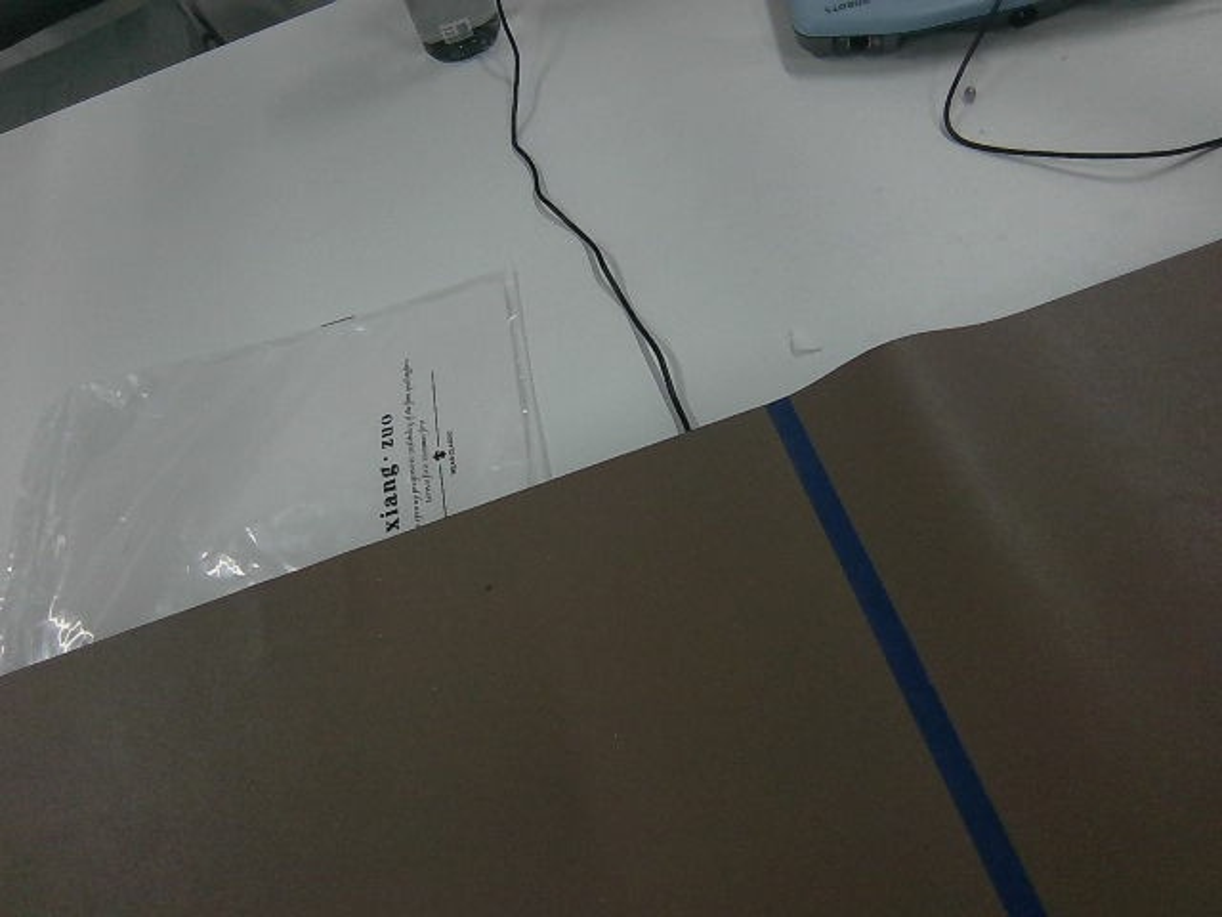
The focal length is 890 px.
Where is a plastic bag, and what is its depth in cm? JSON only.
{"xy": [188, 482], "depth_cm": 55.7}
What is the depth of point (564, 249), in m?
0.595
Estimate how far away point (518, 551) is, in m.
0.356
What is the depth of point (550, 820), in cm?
29.7
